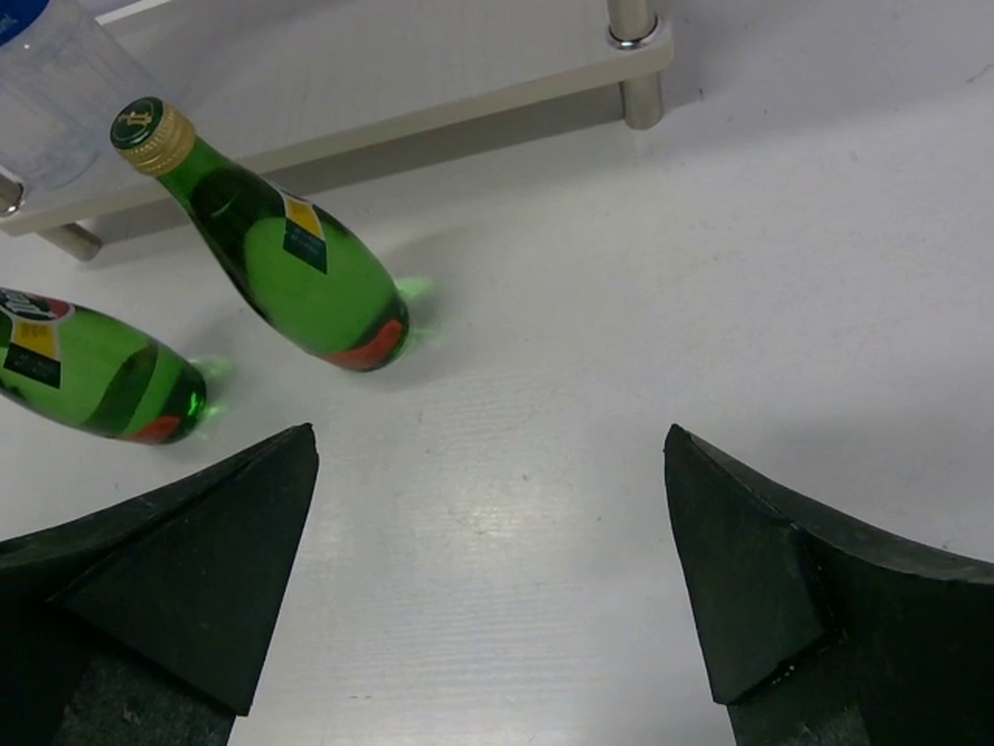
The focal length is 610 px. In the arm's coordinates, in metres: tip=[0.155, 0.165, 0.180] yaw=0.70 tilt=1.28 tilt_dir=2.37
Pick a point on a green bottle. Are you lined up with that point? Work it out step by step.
Green bottle: pixel (295, 263)
Going straight down, the gripper lands at: (609, 536)
Gap right in the image ≈ -0.121 m
Gap up in the image ≈ 0.114 m
Image right, in the arm's axes = (cos(yaw), sin(yaw)) = (cos(0.70), sin(0.70)) = (0.765, 0.644)
Image up, in the arm's axes = (-sin(yaw), cos(yaw)) = (-0.644, 0.765)
Move = gap right · image right + gap up · image up = -0.121 · (0.765, 0.644) + 0.114 · (-0.644, 0.765) = (-0.166, 0.009) m
New position = tip + move = (0.155, 0.165) + (-0.166, 0.009) = (-0.011, 0.174) m
Distance to move = √((-0.166)² + 0.009²) = 0.166 m
Lined up (within 0.02 m)? 0.166 ≥ 0.02, so no
